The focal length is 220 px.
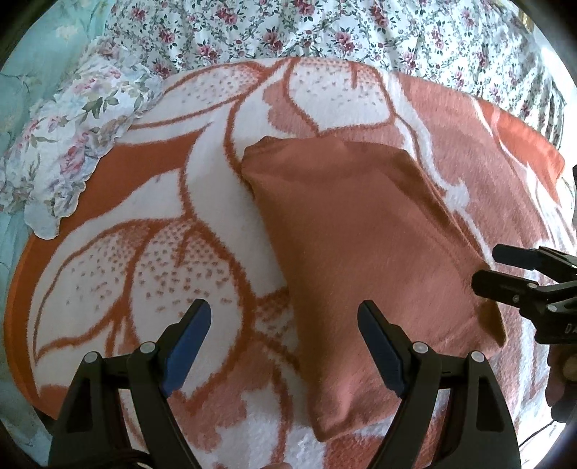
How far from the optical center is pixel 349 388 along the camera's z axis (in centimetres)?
14.9

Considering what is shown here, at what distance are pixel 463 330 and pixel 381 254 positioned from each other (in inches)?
5.07

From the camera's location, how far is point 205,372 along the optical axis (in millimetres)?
181

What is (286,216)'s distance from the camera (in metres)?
0.20

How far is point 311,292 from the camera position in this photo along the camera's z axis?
0.554ft

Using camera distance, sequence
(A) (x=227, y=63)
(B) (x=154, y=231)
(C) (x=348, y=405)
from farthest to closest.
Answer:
(A) (x=227, y=63) > (B) (x=154, y=231) > (C) (x=348, y=405)

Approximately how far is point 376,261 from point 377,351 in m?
0.11

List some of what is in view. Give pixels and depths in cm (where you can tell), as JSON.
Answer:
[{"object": "orange-and-white flower-pattern blanket", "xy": [144, 252], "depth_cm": 24.0}, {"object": "folded rust-coloured garment", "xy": [364, 248], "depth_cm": 19.0}, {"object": "flowered sheet", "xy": [324, 32]}]

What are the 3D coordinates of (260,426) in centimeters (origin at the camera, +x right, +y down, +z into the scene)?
(-2.3, 17.2, 15.7)

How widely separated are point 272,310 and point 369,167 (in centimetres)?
20.8

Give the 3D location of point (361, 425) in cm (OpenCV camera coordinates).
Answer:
(6.8, 16.2, 13.9)

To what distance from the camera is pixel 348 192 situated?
229mm

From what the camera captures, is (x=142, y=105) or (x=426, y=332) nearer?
(x=426, y=332)

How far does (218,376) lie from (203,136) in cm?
34.2

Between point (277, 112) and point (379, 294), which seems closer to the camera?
point (379, 294)

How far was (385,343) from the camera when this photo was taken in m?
0.08

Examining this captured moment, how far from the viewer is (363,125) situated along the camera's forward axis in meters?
0.32

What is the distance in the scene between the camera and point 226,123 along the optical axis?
329 mm
